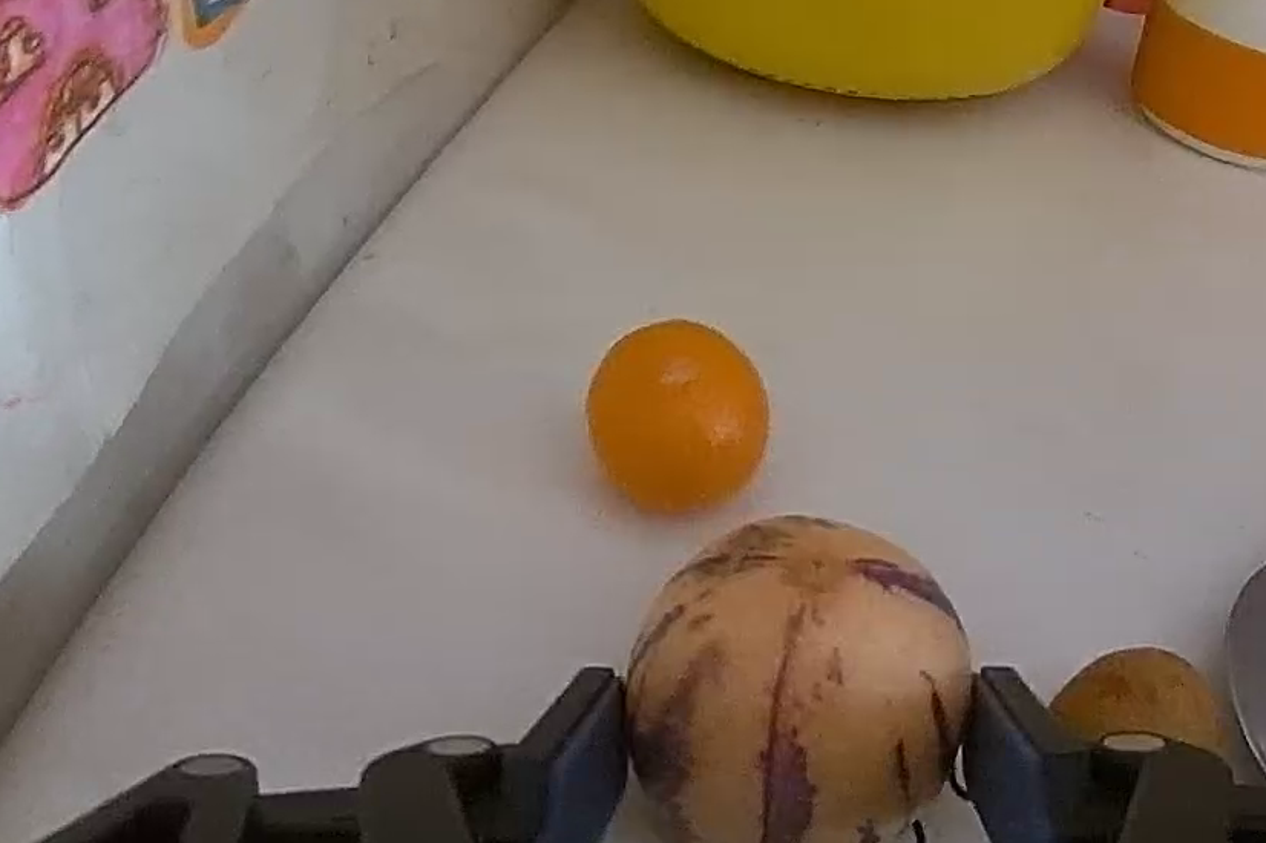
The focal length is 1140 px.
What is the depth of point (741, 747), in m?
0.134
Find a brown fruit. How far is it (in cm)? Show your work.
Position in the image: (797, 684)
Edge pixels: (636, 646), (955, 746)
Span in pixels = sqrt((955 - 636)^2 + (746 - 646)^2) = 334 px
Real span ≈ 4.3 cm
Distance from the camera = focal length * real span / span in pixels = 1140 * 4.3 / 334 = 14.7 cm
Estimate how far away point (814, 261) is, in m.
0.282
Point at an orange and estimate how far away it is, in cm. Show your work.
Position in the image: (678, 400)
Edge pixels: (655, 323), (700, 506)
Span in pixels = sqrt((700 - 655)^2 + (506 - 323)^2) = 188 px
Real span ≈ 3.4 cm
Distance from the camera = focal length * real span / span in pixels = 1140 * 3.4 / 188 = 20.6 cm
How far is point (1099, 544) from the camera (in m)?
0.220
